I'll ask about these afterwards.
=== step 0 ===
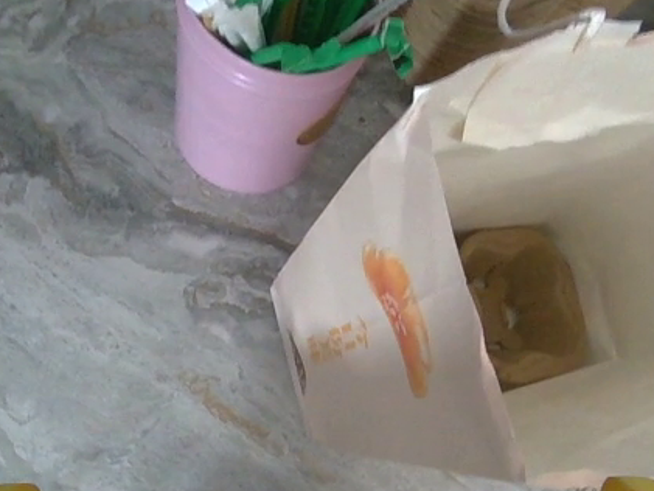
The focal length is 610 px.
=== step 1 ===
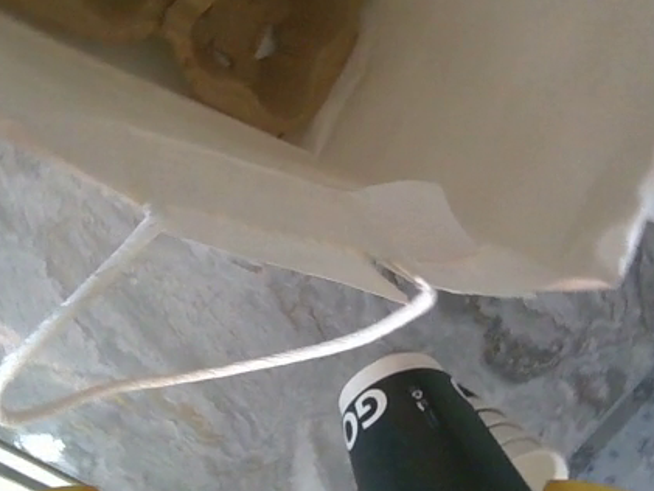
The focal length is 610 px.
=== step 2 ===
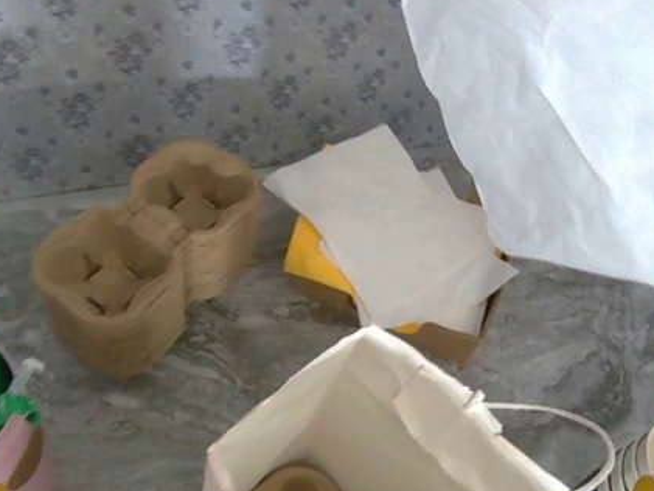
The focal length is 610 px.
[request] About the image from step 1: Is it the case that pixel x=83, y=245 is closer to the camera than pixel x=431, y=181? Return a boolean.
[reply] False
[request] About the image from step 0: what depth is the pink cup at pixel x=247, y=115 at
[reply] Approximately 338 mm.
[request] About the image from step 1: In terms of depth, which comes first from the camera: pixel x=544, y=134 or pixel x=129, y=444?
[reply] Pixel x=544, y=134.
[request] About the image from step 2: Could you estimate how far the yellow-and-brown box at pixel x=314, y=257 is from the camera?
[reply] Approximately 614 mm.
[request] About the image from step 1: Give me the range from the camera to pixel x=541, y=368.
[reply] Approximately 614 mm.
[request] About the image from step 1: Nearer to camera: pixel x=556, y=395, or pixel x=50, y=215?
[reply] Pixel x=50, y=215.
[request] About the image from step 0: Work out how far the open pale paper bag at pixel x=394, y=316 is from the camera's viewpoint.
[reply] Approximately 209 mm.
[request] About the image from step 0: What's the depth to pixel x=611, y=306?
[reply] Approximately 402 mm.
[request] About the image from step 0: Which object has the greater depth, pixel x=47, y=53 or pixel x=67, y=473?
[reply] Pixel x=47, y=53.
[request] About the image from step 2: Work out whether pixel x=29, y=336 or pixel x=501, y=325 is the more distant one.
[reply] Pixel x=501, y=325.
